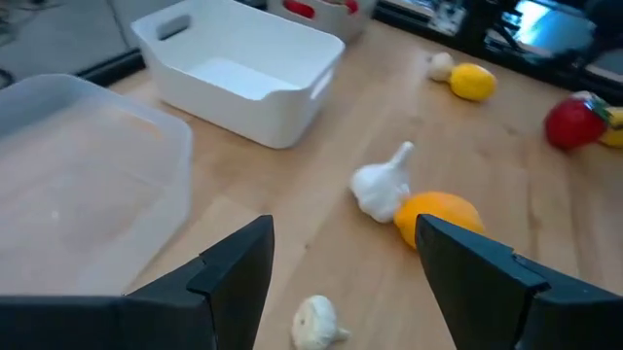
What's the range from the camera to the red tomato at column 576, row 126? Somewhere near 40.1 centimetres.
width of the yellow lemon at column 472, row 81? Approximately 6.7 centimetres.
